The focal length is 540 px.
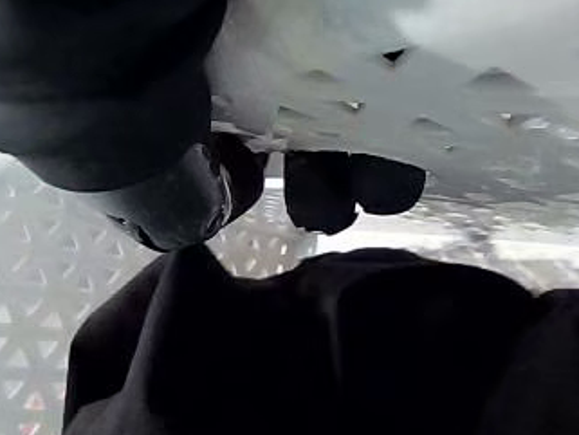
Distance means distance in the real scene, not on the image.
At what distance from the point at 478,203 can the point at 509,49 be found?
0.096m

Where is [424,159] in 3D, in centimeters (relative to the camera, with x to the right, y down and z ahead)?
(2.8, -1.2, 11.2)

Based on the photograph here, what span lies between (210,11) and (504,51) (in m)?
0.034

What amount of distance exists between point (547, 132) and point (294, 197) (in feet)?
0.189

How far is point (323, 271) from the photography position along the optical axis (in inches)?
5.91

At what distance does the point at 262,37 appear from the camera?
0.074 metres

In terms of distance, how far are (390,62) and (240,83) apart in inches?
1.29

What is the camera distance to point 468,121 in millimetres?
84

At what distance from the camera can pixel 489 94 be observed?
0.072 metres

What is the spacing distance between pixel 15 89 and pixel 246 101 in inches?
1.93

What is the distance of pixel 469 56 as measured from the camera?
0.063 metres

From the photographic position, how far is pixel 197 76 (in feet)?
0.227

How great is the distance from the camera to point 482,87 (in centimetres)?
7.0

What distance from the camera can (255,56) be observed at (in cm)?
8.1

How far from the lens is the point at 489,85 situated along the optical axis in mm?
69

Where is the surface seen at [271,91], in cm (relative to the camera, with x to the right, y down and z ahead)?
(-0.3, -2.2, 9.2)

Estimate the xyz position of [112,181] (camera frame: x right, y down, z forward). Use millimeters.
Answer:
(-23, -5, 73)
